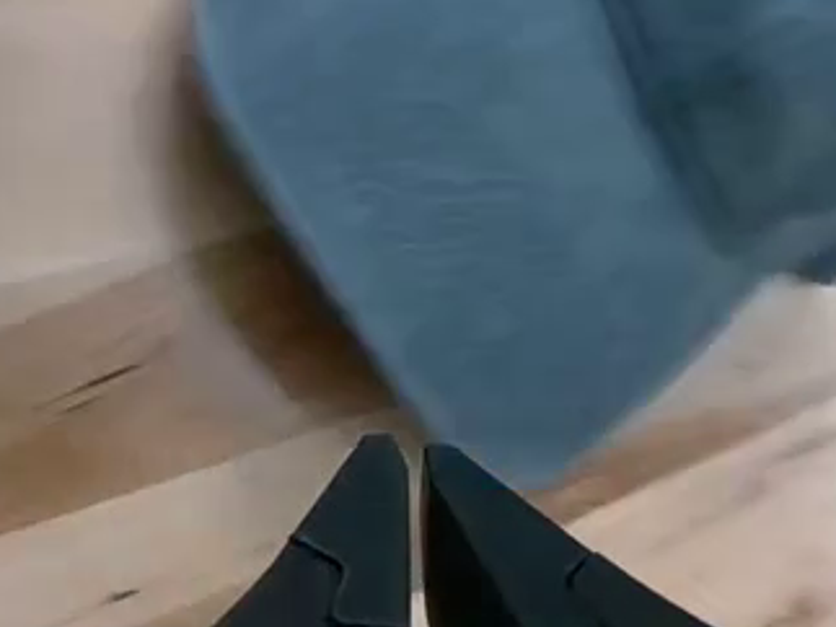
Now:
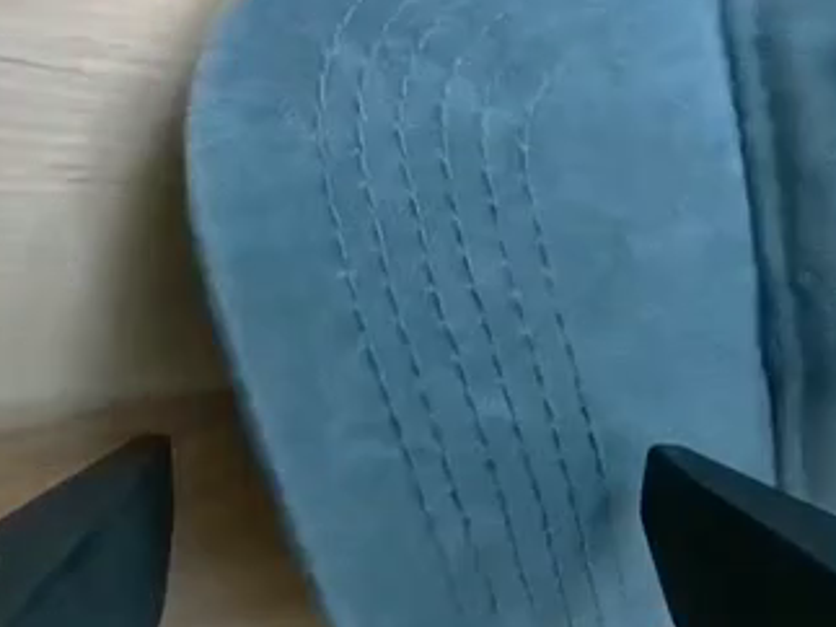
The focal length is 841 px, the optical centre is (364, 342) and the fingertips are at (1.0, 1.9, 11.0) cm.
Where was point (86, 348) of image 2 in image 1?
[164, 212]
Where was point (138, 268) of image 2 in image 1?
[184, 152]
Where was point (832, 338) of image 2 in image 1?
[675, 78]
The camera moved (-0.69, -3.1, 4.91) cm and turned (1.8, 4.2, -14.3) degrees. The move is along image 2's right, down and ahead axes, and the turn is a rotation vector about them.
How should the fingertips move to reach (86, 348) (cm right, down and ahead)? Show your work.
Match in image 1: (164, 212)
Lens distortion: small
Corrected for the turn = (164, 212) rotated by (-1.8, -4.2, 14.3) degrees = (135, 183)
Shift in y = 183 − 348 = -165 px
Pixels from centre = 183 − 342 = -159 px
Depth = (focal length × move down − pixels from centre × move ahead) / shift = (841 × (-3.1) − (-159) × 4.91) / (-165) = (-2607.1 − (-780.69)) / (-165) = -1826.41 / (-165) = 11.1 cm
Right of the camera = (x − centre x) × depth / focal length = (86 − 364) × 11.1 / 841 = -3.7 cm
Down from the camera = (y − centre y) × depth / focal length = (348 − 342) × 11.1 / 841 = 0.1 cm
Offset = (right, down, depth) − fingertips = (-3.7, 0.1, 11.1) − (1.0, 1.9, 11.0) = (-4.7, -1.8, 0.1) cm
Between the fingers? maybe
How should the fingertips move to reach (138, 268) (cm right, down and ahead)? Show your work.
Match in image 1: (184, 152)
Lens distortion: small
Corrected for the turn = (184, 152) rotated by (-1.8, -4.2, 14.3) degrees = (171, 130)
Shift in y = 130 − 268 = -138 px
Pixels from centre = 130 − 342 = -212 px
Depth = (focal length × move down − pixels from centre × move ahead) / shift = (841 × (-3.1) − (-212) × 4.91) / (-138) = (-2607.1 − (-1040.92)) / (-138) = -1566.18 / (-138) = 11.3 cm
Right of the camera = (x − centre x) × depth / focal length = (138 − 364) × 11.3 / 841 = -3.0 cm
Down from the camera = (y − centre y) × depth / focal length = (268 − 342) × 11.3 / 841 = -1.0 cm
Offset = (right, down, depth) − fingertips = (-3.0, -1.0, 11.3) − (1.0, 1.9, 11.0) = (-4.0, -2.9, 0.3) cm
Between the fingers? no
